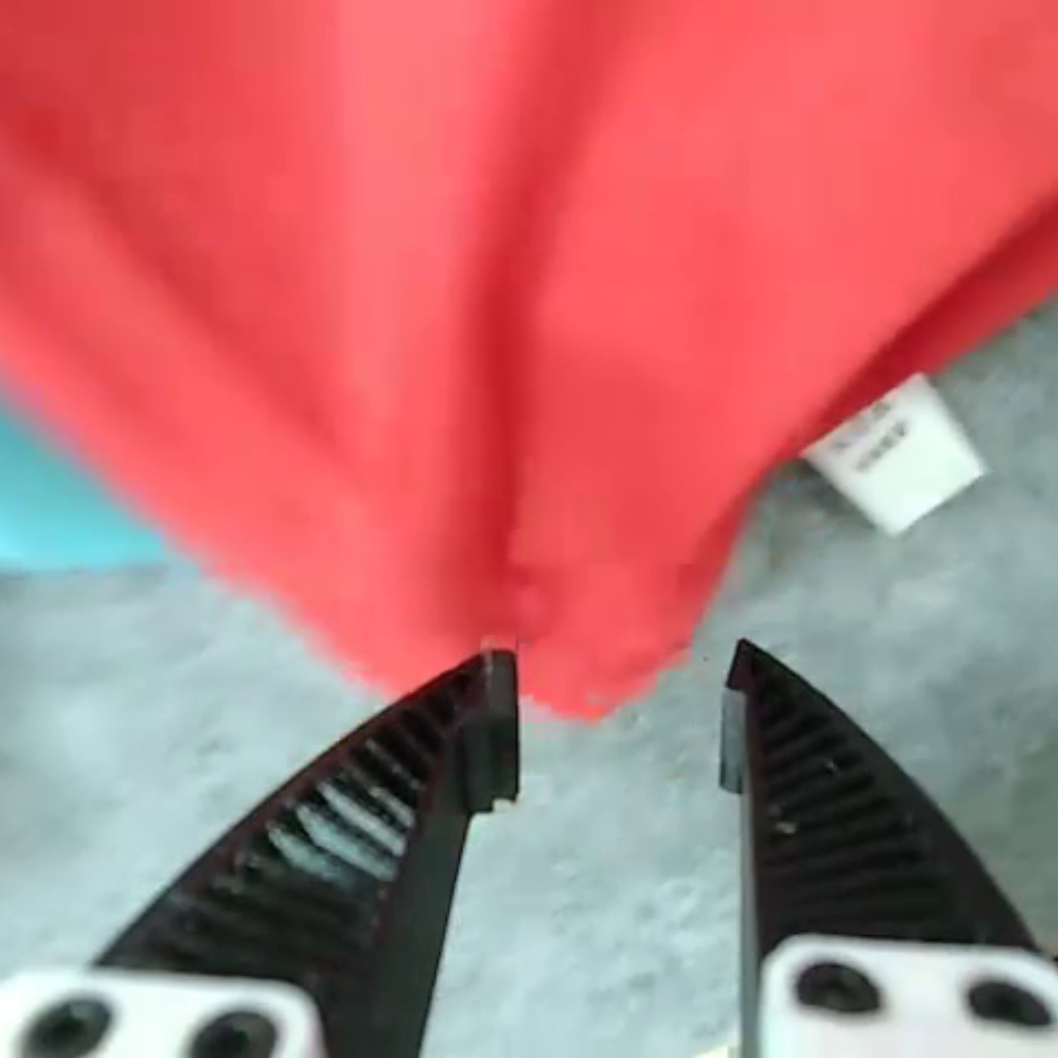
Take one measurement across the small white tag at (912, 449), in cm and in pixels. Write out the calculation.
Actual size ≈ 1.7 cm
Edges: (844, 496), (955, 421)
Size in pixels = √((955 − 844)² + (496 − 421)²) = 134 px
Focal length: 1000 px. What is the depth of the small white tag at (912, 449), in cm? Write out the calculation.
Depth = focal length × actual size ÷ size in pixels = 1000 × 1.7 ÷ 134 = 12.7 cm
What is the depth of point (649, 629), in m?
0.13
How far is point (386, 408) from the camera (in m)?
0.12
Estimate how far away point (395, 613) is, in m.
0.13
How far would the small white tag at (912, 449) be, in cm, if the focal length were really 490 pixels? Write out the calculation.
Depth = focal length × actual size ÷ size in pixels = 490 × 1.7 ÷ 134 = 6.2 cm
